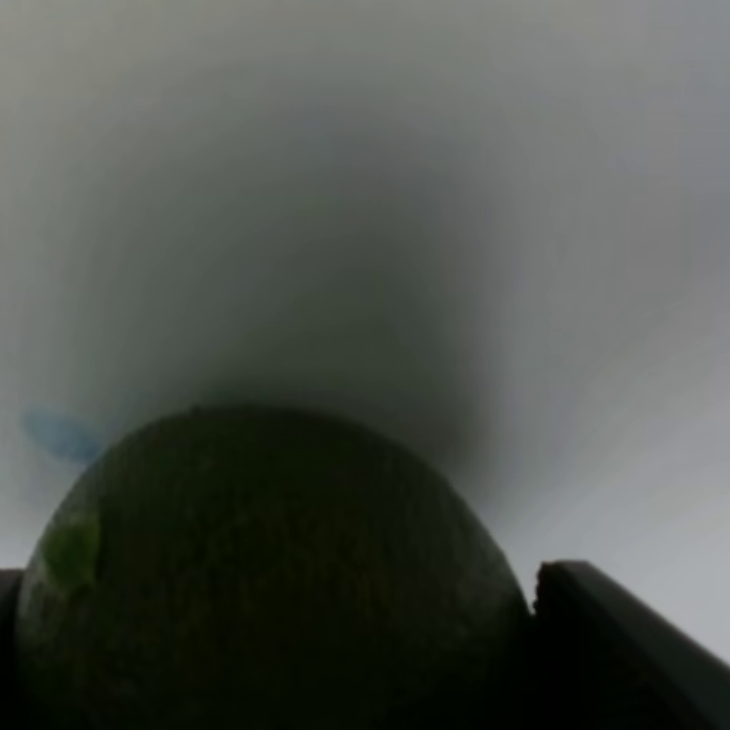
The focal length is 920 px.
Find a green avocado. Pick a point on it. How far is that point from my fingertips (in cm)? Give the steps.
Where the fingertips would meet: at (292, 595), depth ≈ 12.4 cm
Green avocado: at (253, 569), depth ≈ 9.3 cm
Ahead = object depth − fingertip depth = 9.3 − 12.4 = -3.1 cm
Right of the fingertips ≈ -0.5 cm
Down from the fingertips ≈ -1.0 cm
Total distance = √(ahead² + right² + down²) = √((-3.1)² + (-0.5)² + (-1.0)²) = 3.3 cm
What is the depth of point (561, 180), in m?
0.121
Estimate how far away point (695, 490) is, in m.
0.158
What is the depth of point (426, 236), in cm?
12.5
